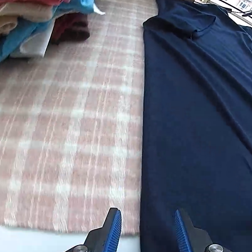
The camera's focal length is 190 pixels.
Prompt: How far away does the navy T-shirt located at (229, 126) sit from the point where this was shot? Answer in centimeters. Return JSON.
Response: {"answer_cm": 22.0}

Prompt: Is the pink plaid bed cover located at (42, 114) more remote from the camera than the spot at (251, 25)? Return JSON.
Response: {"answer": false}

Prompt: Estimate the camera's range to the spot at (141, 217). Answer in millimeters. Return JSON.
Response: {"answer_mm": 150}

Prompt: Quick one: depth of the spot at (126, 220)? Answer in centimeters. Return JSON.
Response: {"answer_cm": 14.9}

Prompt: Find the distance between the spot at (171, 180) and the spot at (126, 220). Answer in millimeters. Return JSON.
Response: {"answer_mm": 57}

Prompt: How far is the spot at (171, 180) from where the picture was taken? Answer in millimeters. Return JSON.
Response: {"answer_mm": 171}

